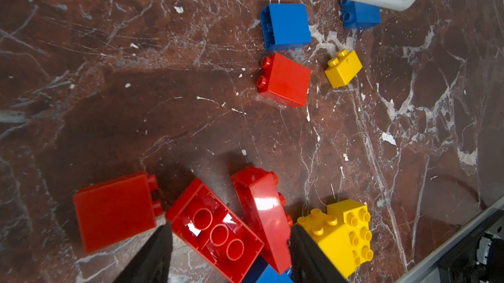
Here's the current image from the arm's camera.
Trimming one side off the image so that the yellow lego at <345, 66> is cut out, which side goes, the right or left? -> right
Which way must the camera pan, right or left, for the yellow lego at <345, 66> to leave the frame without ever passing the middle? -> left
